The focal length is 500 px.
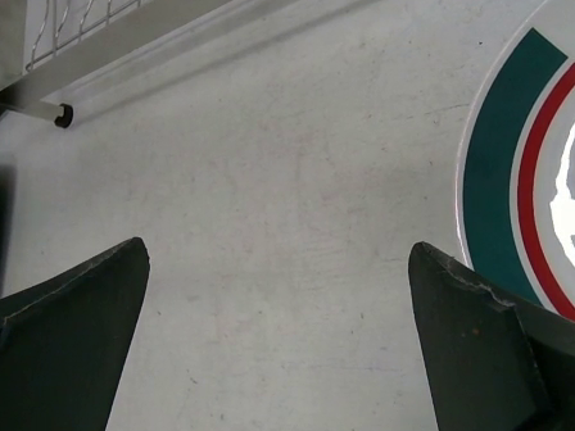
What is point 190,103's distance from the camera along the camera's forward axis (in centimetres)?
37.0

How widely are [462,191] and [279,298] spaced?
13.1 cm

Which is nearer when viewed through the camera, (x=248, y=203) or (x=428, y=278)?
(x=428, y=278)

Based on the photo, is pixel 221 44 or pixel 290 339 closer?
pixel 290 339

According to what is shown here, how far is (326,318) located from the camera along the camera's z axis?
0.908 ft

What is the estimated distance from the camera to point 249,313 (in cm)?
31.2

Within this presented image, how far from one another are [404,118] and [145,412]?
273 millimetres

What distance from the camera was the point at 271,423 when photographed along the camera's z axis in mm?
294

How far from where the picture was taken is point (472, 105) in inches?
8.31

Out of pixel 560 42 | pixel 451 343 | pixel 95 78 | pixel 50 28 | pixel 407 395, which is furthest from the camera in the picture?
pixel 50 28

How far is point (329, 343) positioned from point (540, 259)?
0.392 ft

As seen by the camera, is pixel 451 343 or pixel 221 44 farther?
pixel 221 44

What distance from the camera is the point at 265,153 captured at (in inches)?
12.53

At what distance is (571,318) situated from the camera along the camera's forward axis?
0.636 feet

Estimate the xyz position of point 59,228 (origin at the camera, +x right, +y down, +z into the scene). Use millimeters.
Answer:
(-212, 12, 471)

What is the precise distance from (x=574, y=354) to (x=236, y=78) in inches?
12.01

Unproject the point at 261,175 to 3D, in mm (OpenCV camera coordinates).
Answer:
(-16, -26, 318)

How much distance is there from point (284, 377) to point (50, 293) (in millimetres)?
210

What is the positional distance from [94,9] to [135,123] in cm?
15.1

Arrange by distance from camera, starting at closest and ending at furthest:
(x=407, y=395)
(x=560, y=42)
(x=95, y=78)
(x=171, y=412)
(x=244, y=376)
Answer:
(x=560, y=42) < (x=407, y=395) < (x=244, y=376) < (x=171, y=412) < (x=95, y=78)

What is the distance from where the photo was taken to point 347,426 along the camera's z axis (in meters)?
0.262

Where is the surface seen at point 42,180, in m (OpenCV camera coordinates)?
(-0.244, -0.035, 0.503)

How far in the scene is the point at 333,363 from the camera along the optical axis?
0.271 m
